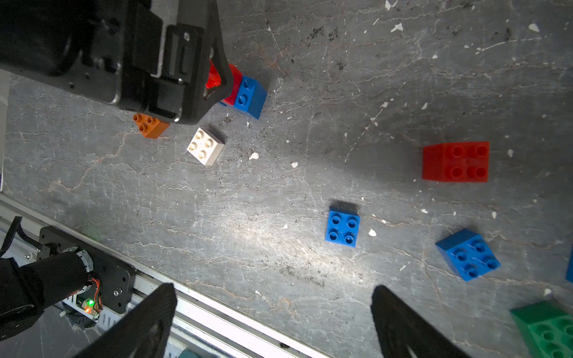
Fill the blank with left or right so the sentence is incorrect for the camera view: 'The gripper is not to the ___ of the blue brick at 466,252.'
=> left
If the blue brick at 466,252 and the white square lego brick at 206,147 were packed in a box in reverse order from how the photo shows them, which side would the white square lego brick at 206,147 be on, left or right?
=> right
